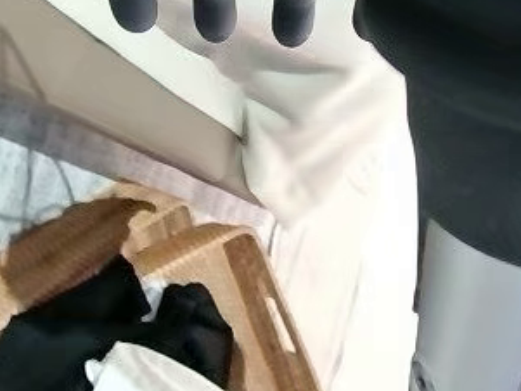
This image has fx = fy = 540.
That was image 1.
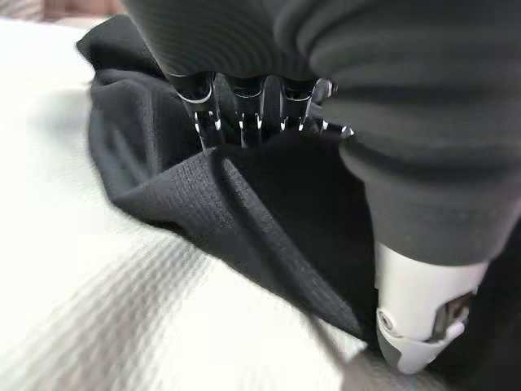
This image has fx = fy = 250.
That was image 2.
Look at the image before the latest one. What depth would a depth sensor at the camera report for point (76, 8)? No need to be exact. Approximately 34 centimetres
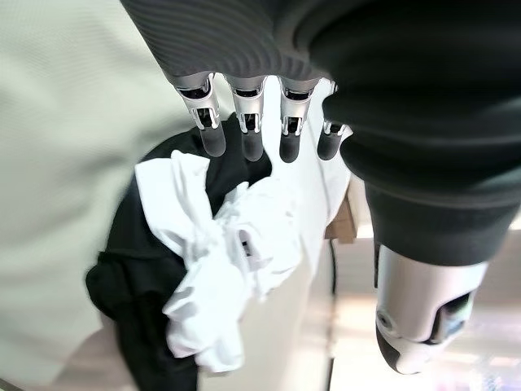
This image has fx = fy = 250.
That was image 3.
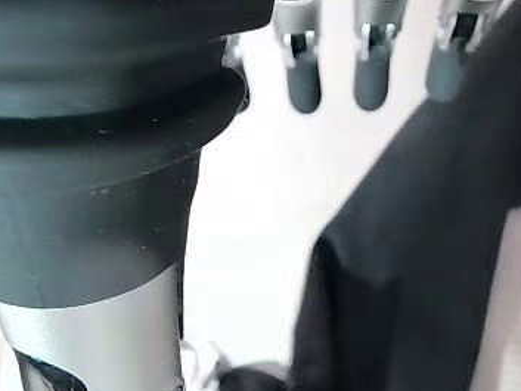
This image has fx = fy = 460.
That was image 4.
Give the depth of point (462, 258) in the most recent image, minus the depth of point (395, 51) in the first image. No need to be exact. 13 centimetres
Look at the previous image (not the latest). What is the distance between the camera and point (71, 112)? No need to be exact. Approximately 24 centimetres
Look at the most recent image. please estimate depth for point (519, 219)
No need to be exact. Approximately 22 centimetres
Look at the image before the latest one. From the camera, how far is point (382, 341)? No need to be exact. Approximately 12 centimetres
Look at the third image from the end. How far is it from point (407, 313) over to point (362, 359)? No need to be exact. Approximately 3 centimetres
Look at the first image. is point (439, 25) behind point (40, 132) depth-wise No
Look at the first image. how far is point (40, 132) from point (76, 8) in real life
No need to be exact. Approximately 31 centimetres
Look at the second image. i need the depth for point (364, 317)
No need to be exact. Approximately 9 centimetres
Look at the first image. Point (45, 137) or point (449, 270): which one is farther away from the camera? Point (45, 137)
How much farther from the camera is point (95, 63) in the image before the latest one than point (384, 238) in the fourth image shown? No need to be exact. 6 centimetres
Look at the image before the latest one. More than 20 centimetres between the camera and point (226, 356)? Yes
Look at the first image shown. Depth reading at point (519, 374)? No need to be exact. Approximately 7 centimetres
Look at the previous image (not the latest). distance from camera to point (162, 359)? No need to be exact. Approximately 30 centimetres
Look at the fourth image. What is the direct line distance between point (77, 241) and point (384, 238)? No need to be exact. Approximately 16 centimetres
